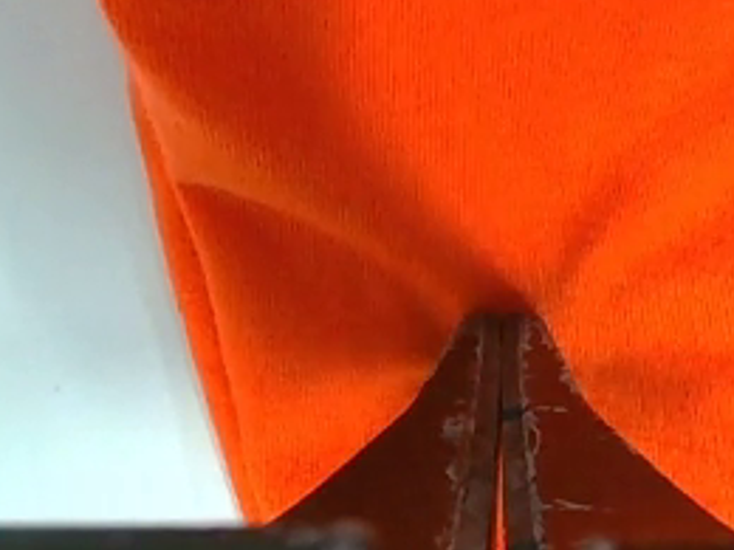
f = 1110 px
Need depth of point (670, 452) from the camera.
around 146 mm
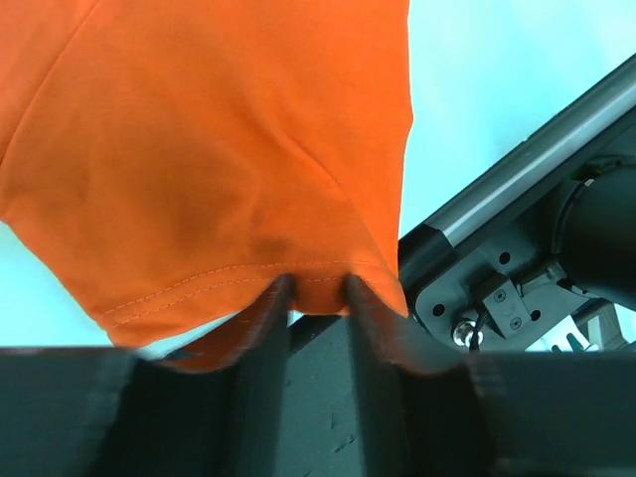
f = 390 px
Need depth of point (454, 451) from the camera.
around 40 mm
